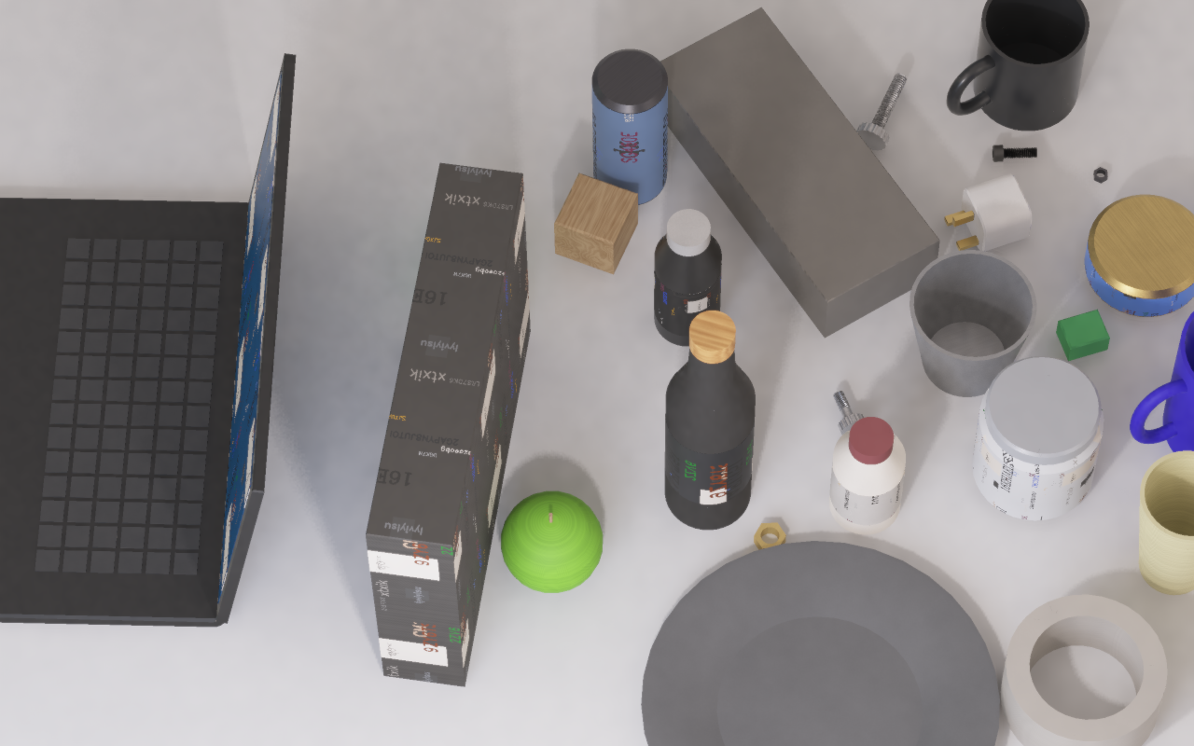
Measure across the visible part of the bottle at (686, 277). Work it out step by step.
Actual size ≈ 4.6 cm
Opposite edges: (654, 277), (720, 277)
Size in pixels = 720 - 654 = 66 px
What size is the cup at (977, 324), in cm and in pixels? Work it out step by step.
Actual size ≈ 9.3 cm
Opposite edges: (960, 251), (991, 382)
Size in pixels = √((991 - 960)² + (382 - 251)²) = 135 px
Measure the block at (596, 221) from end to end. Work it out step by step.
Actual size ≈ 6.0 cm
Opposite edges: (582, 262), (610, 184)
Size in pixels = √((610 - 582)² + (262 - 184)²) = 83 px
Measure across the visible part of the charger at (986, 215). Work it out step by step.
Actual size ≈ 5.4 cm
Opposite edges: (954, 226), (1027, 202)
Size in pixels = √((1027 - 954)² + (226 - 202)²) = 77 px
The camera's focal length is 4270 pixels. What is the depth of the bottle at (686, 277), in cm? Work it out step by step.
Depth = focal length · actual size / size in pixels = 4270 · 4.6 / 66 = 297.6 cm
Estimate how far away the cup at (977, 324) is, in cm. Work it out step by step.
Depth = focal length · actual size / size in pixels = 4270 · 9.3 / 135 = 294.2 cm
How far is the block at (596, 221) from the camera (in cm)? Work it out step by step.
Depth = focal length · actual size / size in pixels = 4270 · 6.0 / 83 = 308.7 cm
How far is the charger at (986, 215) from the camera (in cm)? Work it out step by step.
Depth = focal length · actual size / size in pixels = 4270 · 5.4 / 77 = 299.5 cm
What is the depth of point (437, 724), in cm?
288.1
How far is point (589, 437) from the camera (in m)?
2.98
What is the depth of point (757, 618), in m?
2.91
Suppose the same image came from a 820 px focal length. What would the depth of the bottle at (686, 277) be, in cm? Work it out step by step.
Depth = focal length · actual size / size in pixels = 820 · 4.6 / 66 = 57.2 cm
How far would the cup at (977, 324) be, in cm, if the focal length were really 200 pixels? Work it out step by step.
Depth = focal length · actual size / size in pixels = 200 · 9.3 / 135 = 13.8 cm
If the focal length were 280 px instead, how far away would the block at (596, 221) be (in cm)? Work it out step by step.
Depth = focal length · actual size / size in pixels = 280 · 6.0 / 83 = 20.2 cm
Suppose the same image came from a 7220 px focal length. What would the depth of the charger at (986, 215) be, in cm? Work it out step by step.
Depth = focal length · actual size / size in pixels = 7220 · 5.4 / 77 = 506.3 cm
